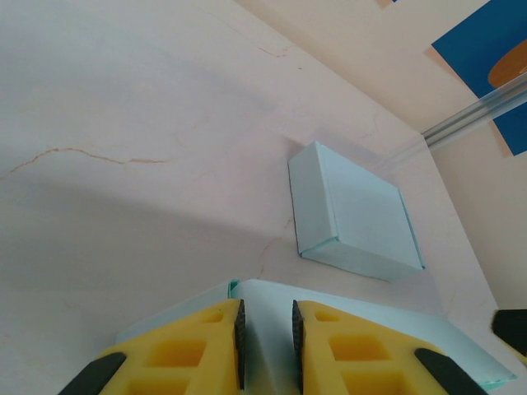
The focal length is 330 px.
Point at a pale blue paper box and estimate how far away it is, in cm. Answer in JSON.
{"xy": [352, 221], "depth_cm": 28.4}
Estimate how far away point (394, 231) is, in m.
0.332
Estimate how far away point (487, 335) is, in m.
0.485
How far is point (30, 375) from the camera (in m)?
0.136
